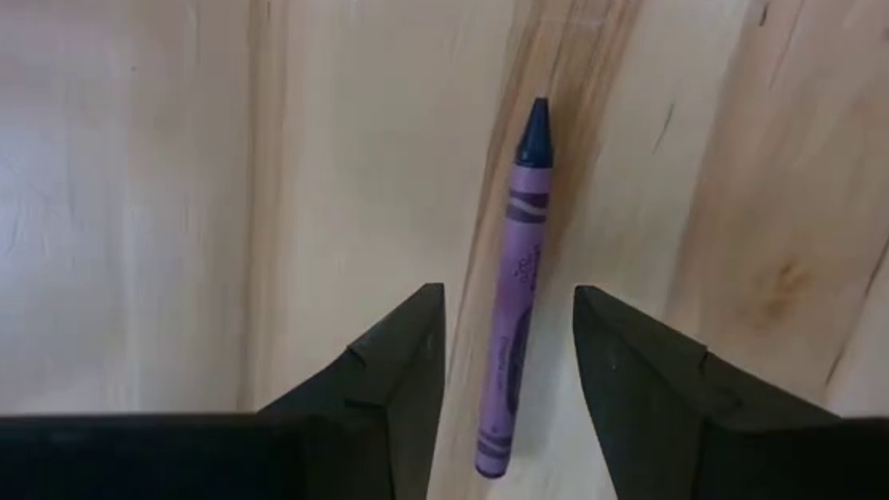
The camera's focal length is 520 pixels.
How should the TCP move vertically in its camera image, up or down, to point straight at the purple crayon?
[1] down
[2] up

2

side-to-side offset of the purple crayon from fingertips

Right: 4 mm.

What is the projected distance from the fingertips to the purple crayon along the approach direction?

6 mm.

